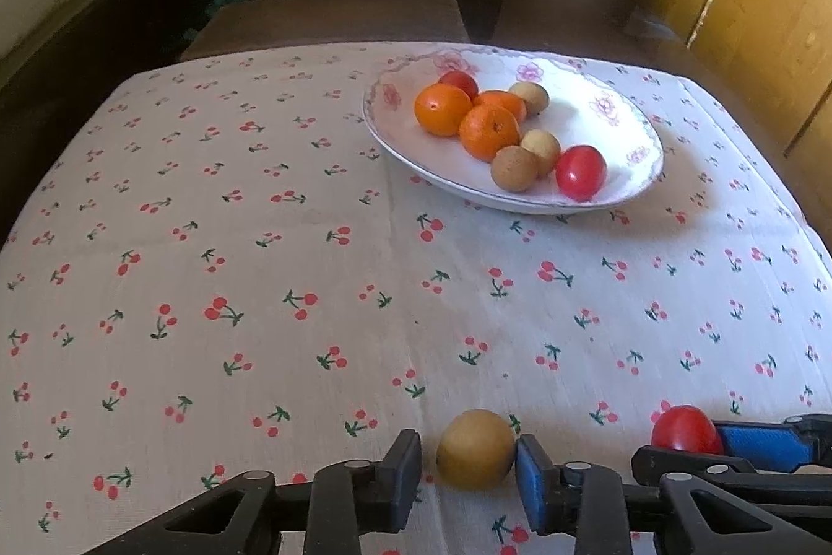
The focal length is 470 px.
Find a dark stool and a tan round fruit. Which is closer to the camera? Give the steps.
Dark stool: pixel (324, 22), depth ≈ 35.7 cm
Tan round fruit: pixel (475, 448), depth ≈ 14.3 cm
Comparison: 14.3 < 35.7
Answer: tan round fruit
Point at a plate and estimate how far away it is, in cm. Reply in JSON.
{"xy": [633, 124], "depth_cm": 27.3}
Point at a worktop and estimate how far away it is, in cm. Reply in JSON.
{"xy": [225, 267], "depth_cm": 19.7}
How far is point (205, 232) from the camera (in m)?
0.20
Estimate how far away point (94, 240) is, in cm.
18.8
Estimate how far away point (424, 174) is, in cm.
20.6
